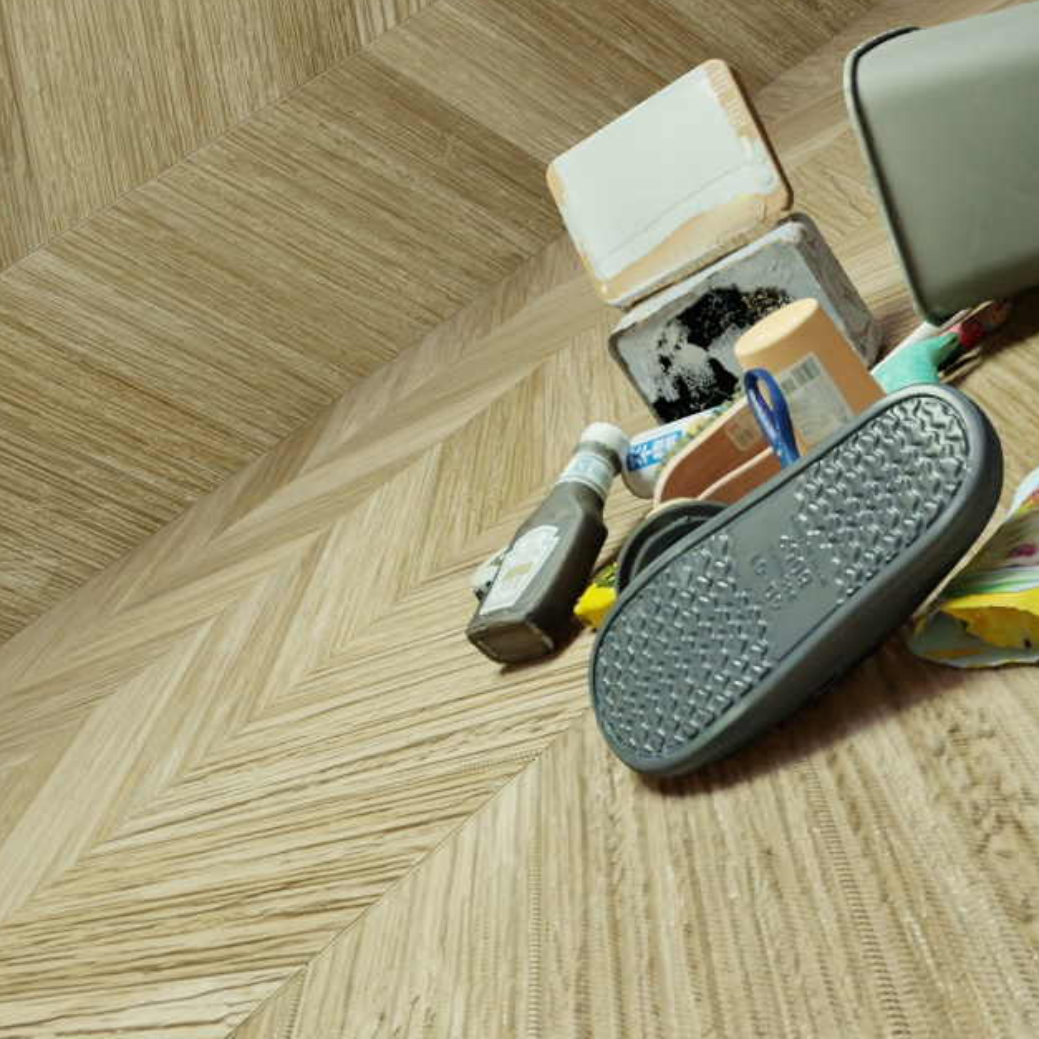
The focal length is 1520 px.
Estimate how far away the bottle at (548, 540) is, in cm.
107.4
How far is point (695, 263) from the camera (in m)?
1.114
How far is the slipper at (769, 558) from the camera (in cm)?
74.8
